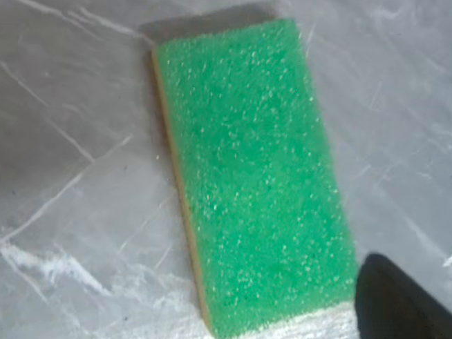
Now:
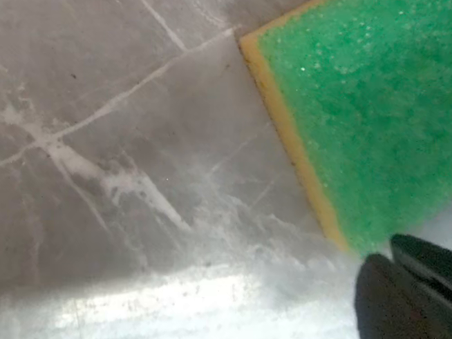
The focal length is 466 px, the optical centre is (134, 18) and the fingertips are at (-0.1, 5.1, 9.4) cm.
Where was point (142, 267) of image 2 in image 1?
[76, 327]
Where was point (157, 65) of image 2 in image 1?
[73, 175]
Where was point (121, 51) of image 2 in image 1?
[47, 169]
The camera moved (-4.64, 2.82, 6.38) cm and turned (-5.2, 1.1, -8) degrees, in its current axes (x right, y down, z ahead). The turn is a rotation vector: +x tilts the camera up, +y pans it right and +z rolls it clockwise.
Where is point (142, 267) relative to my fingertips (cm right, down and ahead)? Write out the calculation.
In image 1: (76, 327)
Lens distortion: small
With the camera's turn undone = (76, 327) rotated by (5.2, -1.1, 8) degrees = (33, 260)
Parallax in x = 33 - 142 = -109 px
Pixels from centre = 33 - 134 = -101 px
Depth = (focal length · move right - pixels from centre · move ahead) / parallax = (466 · (-4.64) - (-101) · 6.38) / (-109) = (-2162.24 - (-644.38)) / (-109) = -1517.86 / (-109) = 13.9 cm
Right of the camera ≈ 0.3 cm
Down from the camera ≈ 7.0 cm
From the fingertips = (right, down, depth) - fingertips = (0.3, 7.0, 13.9) - (-0.1, 5.1, 9.4) = (0.4, 1.9, 4.5) cm
Is that point where the fingertips would close? no
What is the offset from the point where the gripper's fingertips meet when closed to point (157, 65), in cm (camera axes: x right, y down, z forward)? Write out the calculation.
In image 1: (73, 175)
Lens distortion: small
With the camera's turn undone = (73, 175) rotated by (5.2, -1.1, 8) degrees = (48, 119)
Parallax in x = 48 - 157 = -109 px
Pixels from centre = 48 - 134 = -86 px
Depth = (focal length · move right - pixels from centre · move ahead) / parallax = (466 · (-4.64) - (-86) · 6.38) / (-109) = (-2162.24 - (-548.68)) / (-109) = -1613.56 / (-109) = 14.8 cm
Right of the camera = (x - centre x) · depth / focal length = (157 - 134) · 14.8 / 466 = 0.7 cm
Down from the camera = (y - centre y) · depth / focal length = (65 - 18) · 14.8 / 466 = 1.5 cm
From the fingertips = (right, down, depth) - fingertips = (0.7, 1.5, 14.8) - (-0.1, 5.1, 9.4) = (0.8, -3.6, 5.4) cm
Is that point where the fingertips would close? no
